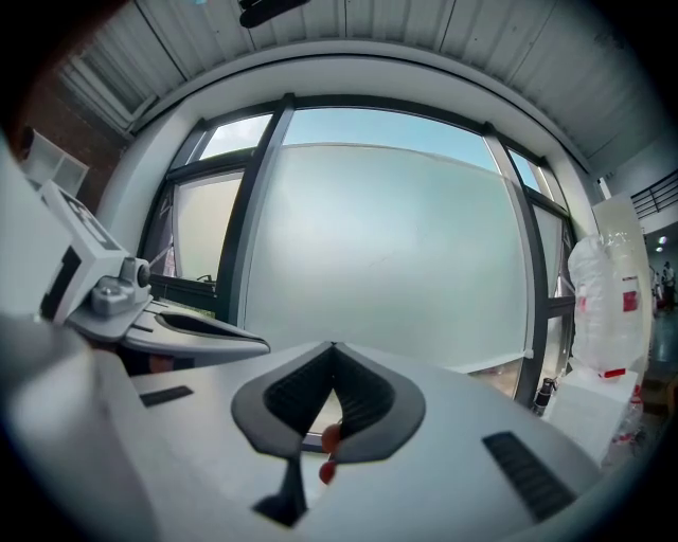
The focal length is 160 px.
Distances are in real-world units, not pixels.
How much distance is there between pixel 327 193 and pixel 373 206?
236 millimetres

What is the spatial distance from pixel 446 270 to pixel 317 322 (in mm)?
633

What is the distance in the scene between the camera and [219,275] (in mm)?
586

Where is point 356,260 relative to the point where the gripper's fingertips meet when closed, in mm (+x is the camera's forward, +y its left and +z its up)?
(583, -88, 80)

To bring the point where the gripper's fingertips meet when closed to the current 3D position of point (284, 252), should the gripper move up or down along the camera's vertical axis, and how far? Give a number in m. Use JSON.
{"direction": "up", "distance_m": 0.120}

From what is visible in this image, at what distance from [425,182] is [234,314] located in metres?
1.143

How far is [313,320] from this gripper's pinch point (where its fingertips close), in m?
0.581

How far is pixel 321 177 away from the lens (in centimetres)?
77.5

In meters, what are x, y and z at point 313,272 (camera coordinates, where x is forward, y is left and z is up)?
(0.688, 0.108, -0.024)

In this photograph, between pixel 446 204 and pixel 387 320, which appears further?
pixel 446 204

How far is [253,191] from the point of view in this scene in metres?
0.665

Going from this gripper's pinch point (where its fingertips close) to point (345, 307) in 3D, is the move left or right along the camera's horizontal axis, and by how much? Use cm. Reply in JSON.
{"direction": "right", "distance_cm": 4.1}

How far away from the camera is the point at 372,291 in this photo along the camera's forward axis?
2.176ft

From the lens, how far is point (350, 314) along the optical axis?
2.131ft

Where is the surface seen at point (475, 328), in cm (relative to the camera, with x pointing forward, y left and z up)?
(60.9, -66.8, -30.0)

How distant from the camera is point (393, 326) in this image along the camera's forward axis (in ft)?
2.076

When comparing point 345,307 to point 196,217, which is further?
point 196,217

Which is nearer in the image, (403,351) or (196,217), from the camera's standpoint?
(403,351)

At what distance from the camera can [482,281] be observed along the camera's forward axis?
2.122ft

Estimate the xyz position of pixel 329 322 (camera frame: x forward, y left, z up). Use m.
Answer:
(0.648, 0.033, -0.232)

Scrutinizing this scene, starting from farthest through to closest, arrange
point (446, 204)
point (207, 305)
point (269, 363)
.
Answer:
point (446, 204)
point (207, 305)
point (269, 363)

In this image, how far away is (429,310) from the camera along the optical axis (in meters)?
0.637

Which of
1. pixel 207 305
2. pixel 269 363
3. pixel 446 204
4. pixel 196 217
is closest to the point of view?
pixel 269 363

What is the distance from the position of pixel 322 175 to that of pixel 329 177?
4.3 centimetres

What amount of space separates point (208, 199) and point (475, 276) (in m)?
1.636

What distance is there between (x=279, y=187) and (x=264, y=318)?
662 millimetres

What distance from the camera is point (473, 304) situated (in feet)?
2.067
